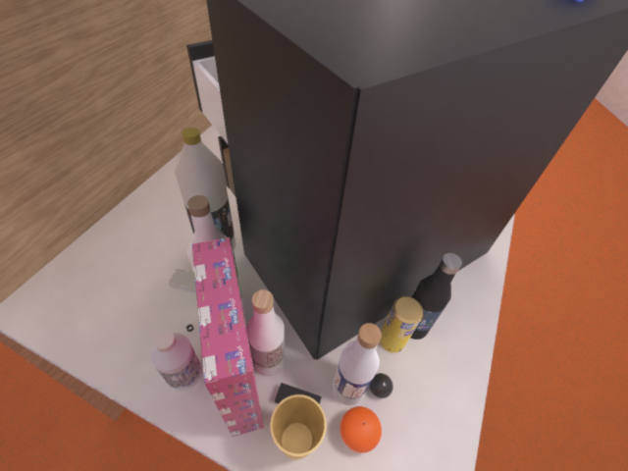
From the viewpoint of this photo, the bottle @ (357, 366) is 0.54 metres away.
From where the picture was taken, the ball @ (381, 386) is about 0.64 metres away.
From the viewpoint of this photo, the cup @ (298, 426) is 0.63 metres away.
